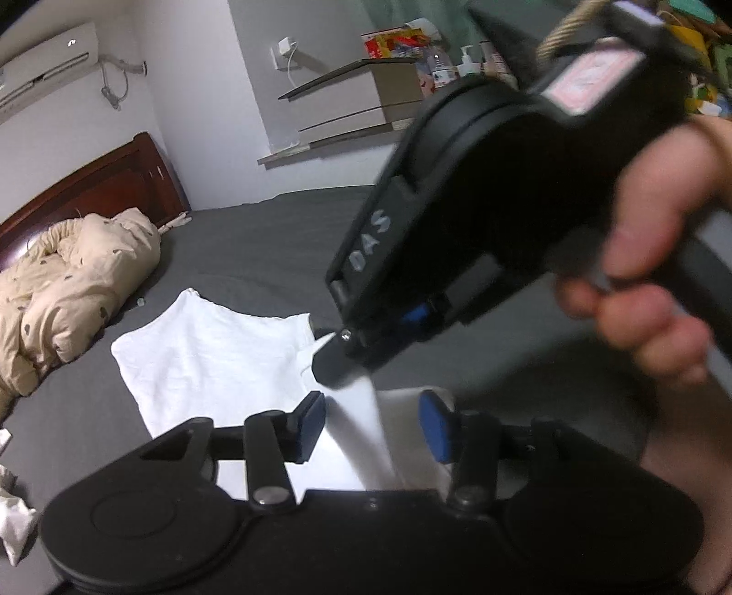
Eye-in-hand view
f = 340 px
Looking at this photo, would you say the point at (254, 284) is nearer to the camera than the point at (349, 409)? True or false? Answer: false
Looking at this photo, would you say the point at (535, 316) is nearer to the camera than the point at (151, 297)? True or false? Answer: true
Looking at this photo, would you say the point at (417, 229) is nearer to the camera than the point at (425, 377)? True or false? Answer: true
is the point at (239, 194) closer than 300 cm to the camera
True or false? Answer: true
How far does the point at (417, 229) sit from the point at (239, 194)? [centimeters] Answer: 136.7
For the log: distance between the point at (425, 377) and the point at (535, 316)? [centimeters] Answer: 11.4
